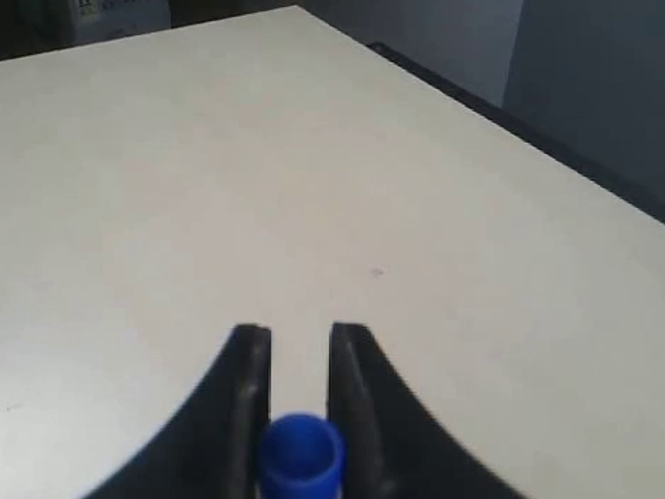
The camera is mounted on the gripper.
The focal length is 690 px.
The spot at pixel 566,303 vs the spot at pixel 655,448: is the first one nearer the camera?
no
Distance from the spot at pixel 460,133 to the spot at pixel 575,421?
Somewhere around 27.1 centimeters.
Is the spot at pixel 575,421 nearer to the camera than the spot at pixel 308,274, or the other way round?
That's the spot at pixel 575,421.
From the camera, how far is the spot at pixel 287,354?
The depth is 36.9 centimeters.
Estimate the true distance between the spot at pixel 308,274 and the spot at pixel 215,348.
I get 7.7 centimeters.
